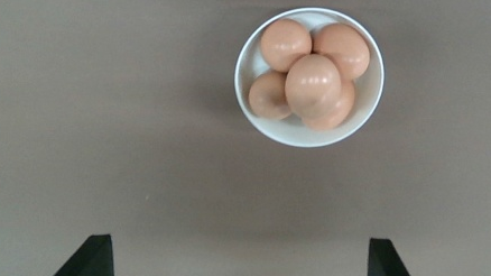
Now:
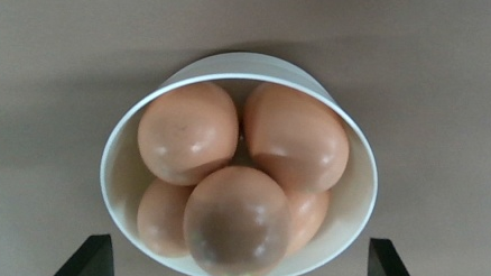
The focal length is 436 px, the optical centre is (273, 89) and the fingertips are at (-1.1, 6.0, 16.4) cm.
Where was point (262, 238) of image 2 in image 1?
[326, 90]
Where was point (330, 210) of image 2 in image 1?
[355, 103]
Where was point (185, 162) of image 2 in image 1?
[287, 52]
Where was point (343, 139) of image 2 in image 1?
[367, 52]
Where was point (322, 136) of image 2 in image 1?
[357, 47]
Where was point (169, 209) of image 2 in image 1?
[271, 86]
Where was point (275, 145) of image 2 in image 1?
[332, 50]
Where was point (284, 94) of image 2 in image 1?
[337, 26]
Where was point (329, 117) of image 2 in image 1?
[360, 38]
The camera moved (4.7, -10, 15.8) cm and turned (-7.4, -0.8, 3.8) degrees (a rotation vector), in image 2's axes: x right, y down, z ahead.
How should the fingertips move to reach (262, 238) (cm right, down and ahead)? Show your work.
Match in image 1: (326, 90)
Lens distortion: small
With the camera's turn undone = (326, 90) rotated by (7.4, 0.8, -3.8) degrees = (331, 30)
Shift in y = 30 − 238 = -208 px
Pixels from centre = 30 − 89 = -59 px
Depth = (focal length × move down − pixels from centre × move ahead) ÷ shift = (436 × (-10) − (-59) × 15.8) ÷ (-208) = (-4360 − (-932.2)) ÷ (-208) = -3427.8 ÷ (-208) = 16.5 cm
Right of the camera = (x − centre x) × depth ÷ focal length = (262 − 273) × 16.5 ÷ 436 = -0.4 cm
Down from the camera = (y − centre y) × depth ÷ focal length = (238 − 89) × 16.5 ÷ 436 = 5.6 cm
From the fingertips = (right, down, depth) − fingertips = (-0.4, 5.6, 16.5) − (-1.1, 6.0, 16.4) = (0.7, -0.4, 0.1) cm
Between the fingers? yes
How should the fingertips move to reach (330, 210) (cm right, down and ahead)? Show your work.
Match in image 1: (355, 103)
Lens distortion: small
With the camera's turn undone = (355, 103) rotated by (7.4, 0.8, -3.8) degrees = (361, 41)
Shift in y = 41 − 210 = -169 px
Pixels from centre = 41 − 89 = -48 px
Depth = (focal length × move down − pixels from centre × move ahead) ÷ shift = (436 × (-10) − (-48) × 15.8) ÷ (-169) = (-4360 − (-758.4)) ÷ (-169) = -3601.6 ÷ (-169) = 21.3 cm
Right of the camera = (x − centre x) × depth ÷ focal length = (330 − 273) × 21.3 ÷ 436 = 2.8 cm
Down from the camera = (y − centre y) × depth ÷ focal length = (210 − 89) × 21.3 ÷ 436 = 5.9 cm
From the fingertips = (right, down, depth) − fingertips = (2.8, 5.9, 21.3) − (-1.1, 6.0, 16.4) = (3.9, -0.1, 4.9) cm
Between the fingers? no
